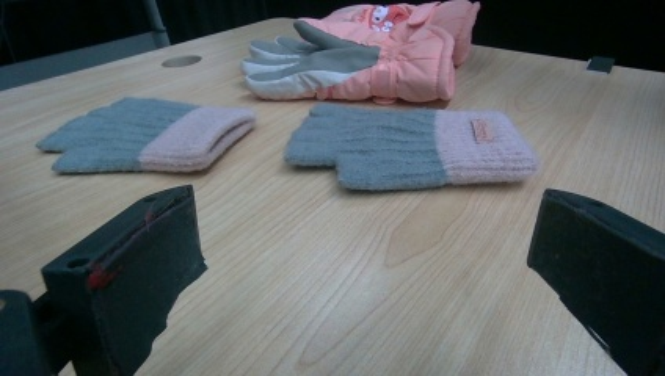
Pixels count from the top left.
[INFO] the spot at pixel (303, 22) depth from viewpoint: 335 mm
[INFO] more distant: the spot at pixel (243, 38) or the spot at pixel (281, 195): the spot at pixel (243, 38)
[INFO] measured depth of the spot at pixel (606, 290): 68 mm
